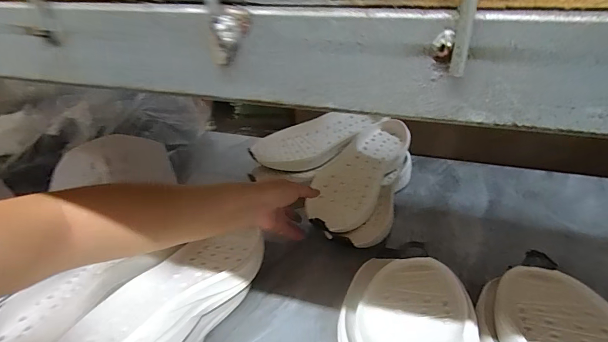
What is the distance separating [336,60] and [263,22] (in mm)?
23

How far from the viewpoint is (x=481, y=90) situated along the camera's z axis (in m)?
0.09

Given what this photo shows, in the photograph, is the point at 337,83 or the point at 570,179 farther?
the point at 570,179

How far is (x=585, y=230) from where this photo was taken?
0.58 m

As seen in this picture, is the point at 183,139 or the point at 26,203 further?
the point at 183,139

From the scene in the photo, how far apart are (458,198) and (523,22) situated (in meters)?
0.63

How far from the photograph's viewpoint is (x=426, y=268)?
0.41 meters

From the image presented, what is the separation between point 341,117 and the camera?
0.76m

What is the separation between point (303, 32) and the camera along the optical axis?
0.322 feet

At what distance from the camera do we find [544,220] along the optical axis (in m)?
0.60

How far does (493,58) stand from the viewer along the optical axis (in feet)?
0.29

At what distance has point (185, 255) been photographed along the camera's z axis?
1.577 feet

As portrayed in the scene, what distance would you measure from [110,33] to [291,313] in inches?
16.19

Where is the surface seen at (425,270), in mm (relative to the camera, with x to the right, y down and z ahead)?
(139, 114, 411)

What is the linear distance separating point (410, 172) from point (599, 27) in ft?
2.13

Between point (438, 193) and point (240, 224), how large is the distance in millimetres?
413

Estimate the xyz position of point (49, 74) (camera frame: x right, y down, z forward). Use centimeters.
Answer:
(-9.7, -3.7, 13.7)

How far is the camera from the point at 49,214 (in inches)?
12.04

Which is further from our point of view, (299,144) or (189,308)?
(299,144)

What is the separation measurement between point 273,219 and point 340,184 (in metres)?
0.18

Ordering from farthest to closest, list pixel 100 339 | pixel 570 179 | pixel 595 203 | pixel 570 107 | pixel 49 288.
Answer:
pixel 570 179, pixel 595 203, pixel 49 288, pixel 100 339, pixel 570 107

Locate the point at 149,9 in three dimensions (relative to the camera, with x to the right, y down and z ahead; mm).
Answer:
(-48, -50, 111)

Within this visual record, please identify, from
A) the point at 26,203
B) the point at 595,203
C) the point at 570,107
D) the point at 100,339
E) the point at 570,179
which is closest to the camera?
the point at 570,107
